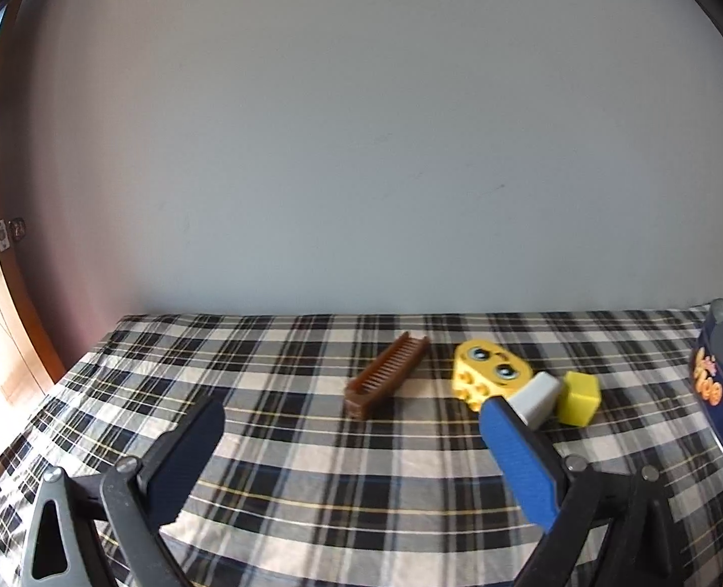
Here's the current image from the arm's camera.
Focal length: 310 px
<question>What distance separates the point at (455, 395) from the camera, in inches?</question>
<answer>Around 8 inches</answer>
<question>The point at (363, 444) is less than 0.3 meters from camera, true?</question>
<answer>Yes</answer>
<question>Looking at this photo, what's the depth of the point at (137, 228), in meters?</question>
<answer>Around 0.34 meters</answer>
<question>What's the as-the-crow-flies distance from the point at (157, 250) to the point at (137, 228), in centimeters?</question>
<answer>Around 5 centimeters</answer>
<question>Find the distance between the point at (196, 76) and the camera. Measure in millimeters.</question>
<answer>Around 254 millimeters</answer>
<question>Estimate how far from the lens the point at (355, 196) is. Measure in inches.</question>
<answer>Around 12 inches</answer>
